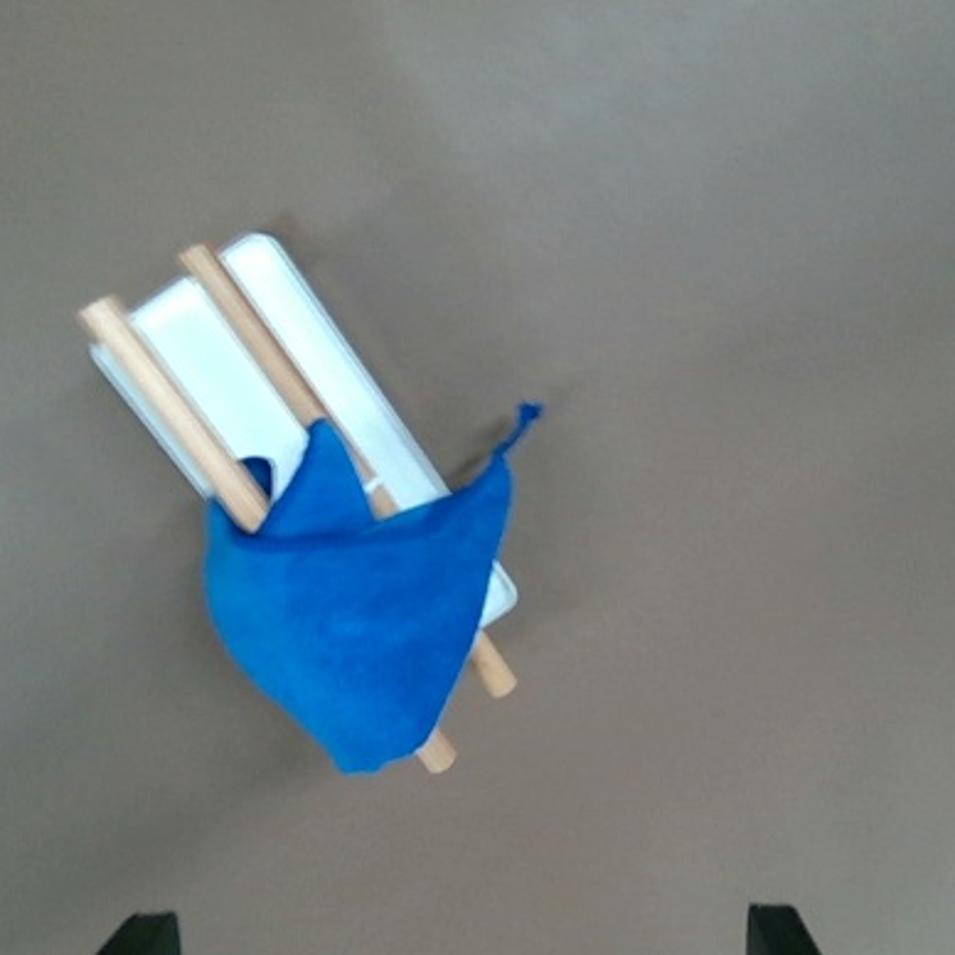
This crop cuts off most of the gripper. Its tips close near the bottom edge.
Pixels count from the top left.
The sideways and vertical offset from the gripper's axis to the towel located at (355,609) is 61 mm to the left and 24 mm up.
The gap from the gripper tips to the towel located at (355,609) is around 236 mm.
